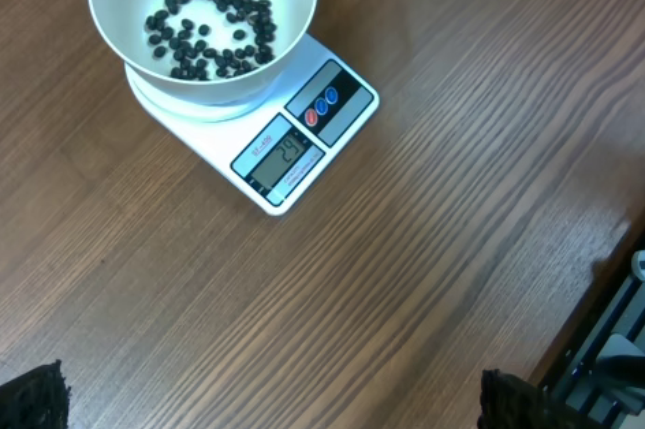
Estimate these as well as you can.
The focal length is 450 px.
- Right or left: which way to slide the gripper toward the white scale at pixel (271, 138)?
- left
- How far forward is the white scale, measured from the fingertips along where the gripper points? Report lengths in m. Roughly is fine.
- 0.31 meters
